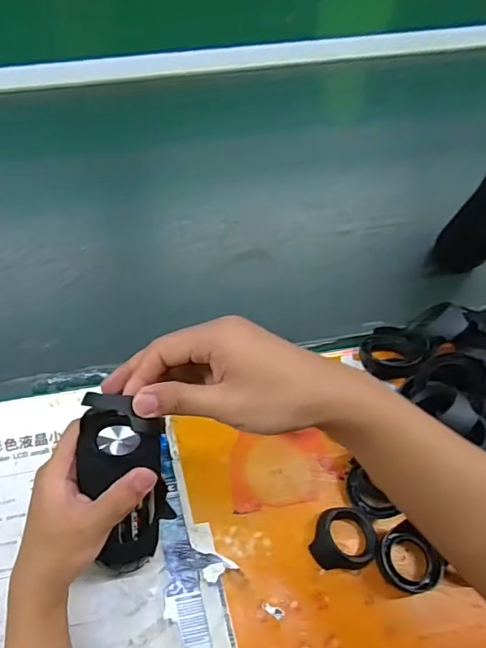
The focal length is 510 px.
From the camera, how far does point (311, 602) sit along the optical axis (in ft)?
1.48

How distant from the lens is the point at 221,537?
1.544 ft

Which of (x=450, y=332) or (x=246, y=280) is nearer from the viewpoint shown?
(x=450, y=332)

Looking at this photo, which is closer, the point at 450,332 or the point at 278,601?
the point at 278,601

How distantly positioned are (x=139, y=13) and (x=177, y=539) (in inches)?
50.75

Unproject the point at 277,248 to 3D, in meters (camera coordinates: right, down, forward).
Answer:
(0.038, -0.089, 0.742)

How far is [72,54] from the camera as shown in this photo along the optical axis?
1375 mm

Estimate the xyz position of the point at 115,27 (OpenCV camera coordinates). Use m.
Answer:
(-0.323, -0.671, 1.369)

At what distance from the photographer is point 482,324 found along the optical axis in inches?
24.55

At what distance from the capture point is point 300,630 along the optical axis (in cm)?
43.3

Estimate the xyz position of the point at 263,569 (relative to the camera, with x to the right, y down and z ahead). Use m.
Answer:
(0.022, 0.239, 0.462)

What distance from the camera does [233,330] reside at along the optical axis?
34.8 centimetres

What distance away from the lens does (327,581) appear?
46.7 centimetres

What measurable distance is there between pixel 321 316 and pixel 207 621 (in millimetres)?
444

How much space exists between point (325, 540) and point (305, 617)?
78mm

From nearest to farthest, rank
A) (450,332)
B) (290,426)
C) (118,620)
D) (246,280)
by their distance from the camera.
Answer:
1. (290,426)
2. (118,620)
3. (450,332)
4. (246,280)

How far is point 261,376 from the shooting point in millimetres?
345

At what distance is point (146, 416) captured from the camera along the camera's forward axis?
348 millimetres

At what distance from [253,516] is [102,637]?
0.19 metres

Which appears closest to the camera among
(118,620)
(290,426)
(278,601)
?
(290,426)

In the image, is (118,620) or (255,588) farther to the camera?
(255,588)

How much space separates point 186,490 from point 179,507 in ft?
0.06

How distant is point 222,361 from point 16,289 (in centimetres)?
43.6
